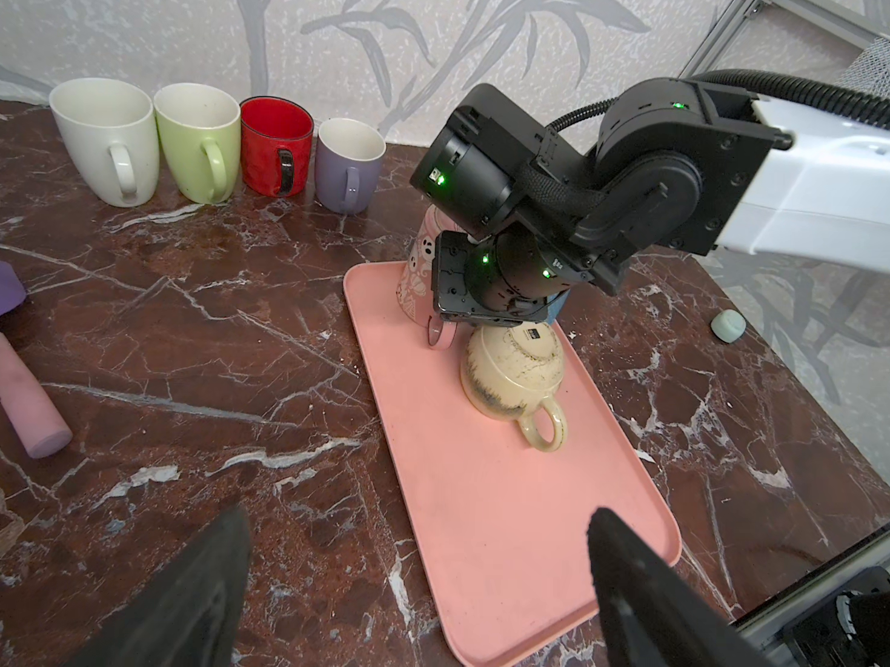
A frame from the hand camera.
In image coordinates, the pink tray near (x=500, y=501) lies on the following side of the gripper: right.
the depth move for the pink mug to reach the handle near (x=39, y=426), relative to the camera, is closer
The pink tray near (x=500, y=501), when compared with the handle in the photo, sits on the right.
Left/right direction to push the pink mug to the handle: left.
Vertical direction in the photo, the handle to the pink mug: up.
